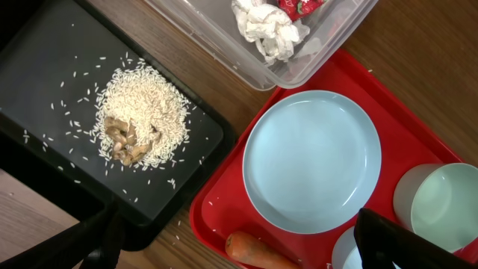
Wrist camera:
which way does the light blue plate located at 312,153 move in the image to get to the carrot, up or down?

down

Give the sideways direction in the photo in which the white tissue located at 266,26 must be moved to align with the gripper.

left

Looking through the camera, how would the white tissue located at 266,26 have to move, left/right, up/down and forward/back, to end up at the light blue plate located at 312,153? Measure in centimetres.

right by 6.8; down by 14.3; forward by 6.1

